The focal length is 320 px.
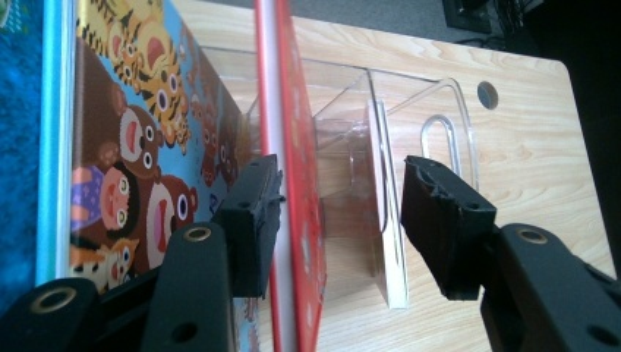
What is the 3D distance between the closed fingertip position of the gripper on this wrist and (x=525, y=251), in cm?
6.0

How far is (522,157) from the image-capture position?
534mm

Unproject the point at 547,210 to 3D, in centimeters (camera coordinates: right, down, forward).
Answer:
(40.2, 5.8, 53.7)

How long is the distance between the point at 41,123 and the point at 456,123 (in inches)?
11.38

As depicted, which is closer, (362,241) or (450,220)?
(450,220)

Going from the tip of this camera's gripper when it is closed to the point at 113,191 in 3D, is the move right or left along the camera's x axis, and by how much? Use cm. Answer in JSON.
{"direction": "left", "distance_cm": 6.6}

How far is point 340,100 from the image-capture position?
403mm

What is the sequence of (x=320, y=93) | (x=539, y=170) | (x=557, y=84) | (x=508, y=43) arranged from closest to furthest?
(x=320, y=93)
(x=539, y=170)
(x=557, y=84)
(x=508, y=43)

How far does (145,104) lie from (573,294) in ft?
0.415

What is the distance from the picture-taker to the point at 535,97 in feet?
1.896

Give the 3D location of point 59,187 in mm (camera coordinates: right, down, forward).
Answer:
(-59, 3, 74)

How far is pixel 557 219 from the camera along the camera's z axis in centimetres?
54.3

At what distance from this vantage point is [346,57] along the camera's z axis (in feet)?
1.399

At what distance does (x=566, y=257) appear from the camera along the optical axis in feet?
0.202

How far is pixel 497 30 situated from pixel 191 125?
1.921 metres

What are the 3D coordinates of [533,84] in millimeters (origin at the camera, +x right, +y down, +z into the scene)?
(413, -169, 583)

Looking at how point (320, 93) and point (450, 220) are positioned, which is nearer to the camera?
point (450, 220)

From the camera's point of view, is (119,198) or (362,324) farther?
(362,324)

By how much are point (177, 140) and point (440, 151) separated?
403 mm

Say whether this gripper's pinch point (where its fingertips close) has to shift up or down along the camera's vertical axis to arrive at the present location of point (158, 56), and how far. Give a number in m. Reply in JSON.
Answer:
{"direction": "up", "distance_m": 0.049}

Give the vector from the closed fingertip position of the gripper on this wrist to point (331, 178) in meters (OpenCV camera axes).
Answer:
(0.016, 0.001, 0.274)

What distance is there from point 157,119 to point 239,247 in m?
0.072

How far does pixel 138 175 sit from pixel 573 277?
11.6 cm

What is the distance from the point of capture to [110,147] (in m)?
0.090

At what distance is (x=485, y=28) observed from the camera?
1.585 metres

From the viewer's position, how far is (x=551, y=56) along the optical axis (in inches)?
52.28

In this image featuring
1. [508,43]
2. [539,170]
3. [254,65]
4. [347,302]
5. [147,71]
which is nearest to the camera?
[147,71]
